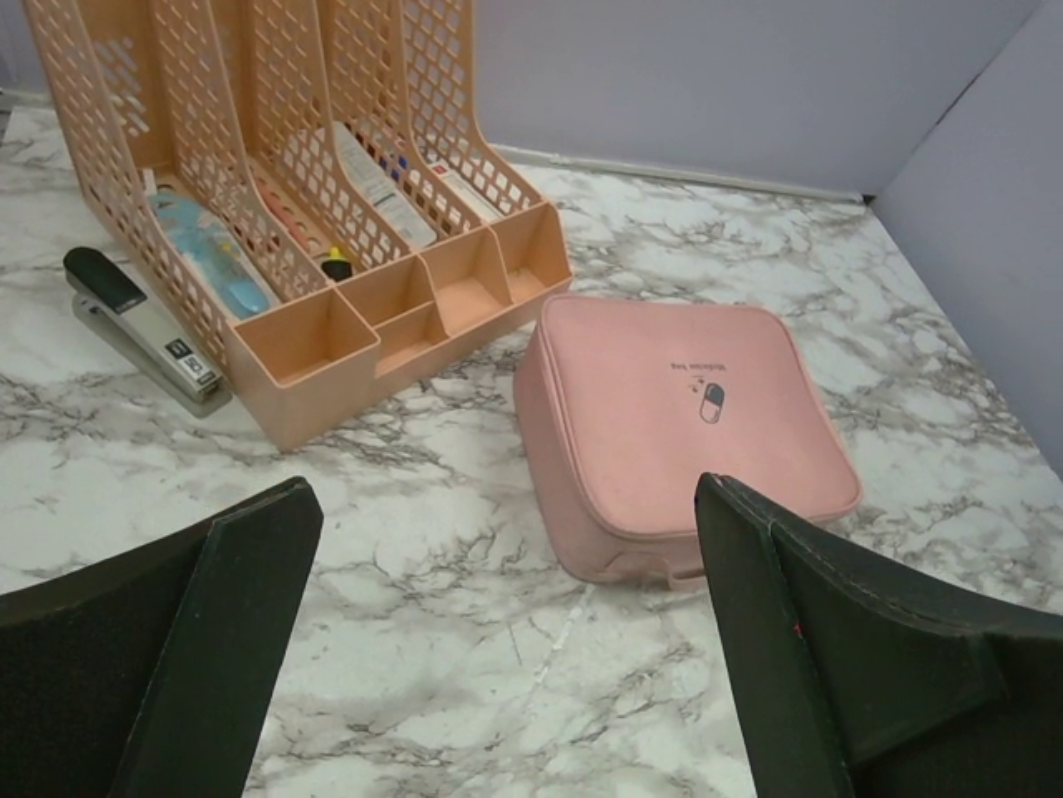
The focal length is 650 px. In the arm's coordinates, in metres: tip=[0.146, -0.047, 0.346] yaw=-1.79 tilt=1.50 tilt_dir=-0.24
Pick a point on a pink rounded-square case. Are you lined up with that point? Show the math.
Pink rounded-square case: pixel (643, 398)
Where the gripper would land if lowered straight down: (372, 736)
Gap right in the picture ≈ 0.165 m
Gap up in the picture ≈ 0.228 m
Picture right, in the arm's axes = (cos(yaw), sin(yaw)) = (cos(-1.79), sin(-1.79)) = (-0.217, -0.976)
Picture up, in the arm's axes = (-sin(yaw), cos(yaw)) = (0.976, -0.217)
Move = gap right × picture right + gap up × picture up = 0.165 × (-0.217, -0.976) + 0.228 × (0.976, -0.217) = (0.187, -0.211) m
Goal = tip + move = (0.146, -0.047) + (0.187, -0.211) = (0.333, -0.258) m
Length of the move = √(0.187² + (-0.211)²) = 0.282 m
Lined up (within 0.02 m)? 0.282 ≥ 0.02, so no
